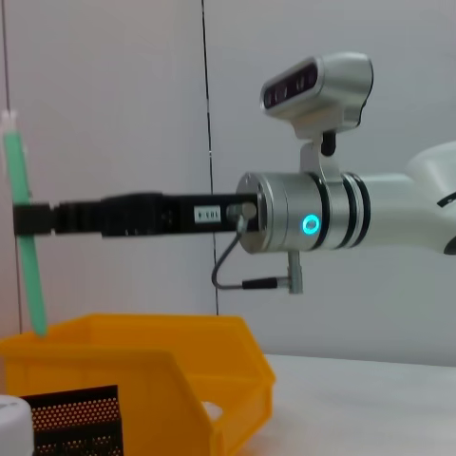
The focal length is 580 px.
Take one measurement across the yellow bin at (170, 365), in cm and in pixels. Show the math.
Physical span: about 23.8 cm
Opposite edges: (7, 383), (272, 387)
Span in pixels = sqrt((272 - 7)^2 + (387 - 383)^2) = 265 px
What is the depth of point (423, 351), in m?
0.854
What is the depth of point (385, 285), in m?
0.871
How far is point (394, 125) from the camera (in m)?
0.861
